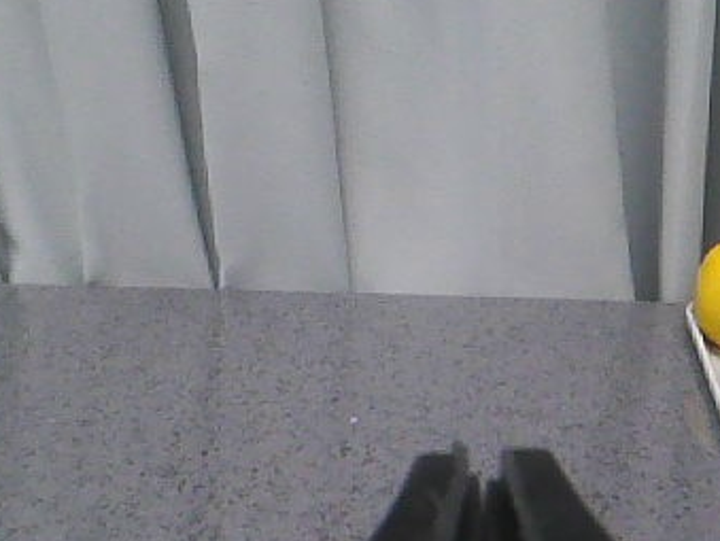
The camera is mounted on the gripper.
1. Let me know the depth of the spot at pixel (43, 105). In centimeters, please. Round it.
about 66 centimeters
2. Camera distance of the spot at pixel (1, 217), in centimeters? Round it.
about 70 centimeters
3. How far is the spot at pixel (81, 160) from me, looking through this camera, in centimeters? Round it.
about 67 centimeters
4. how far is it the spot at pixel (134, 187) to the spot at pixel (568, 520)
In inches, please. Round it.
about 24 inches
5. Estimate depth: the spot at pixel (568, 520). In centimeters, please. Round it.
about 10 centimeters
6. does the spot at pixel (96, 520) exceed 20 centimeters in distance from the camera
yes
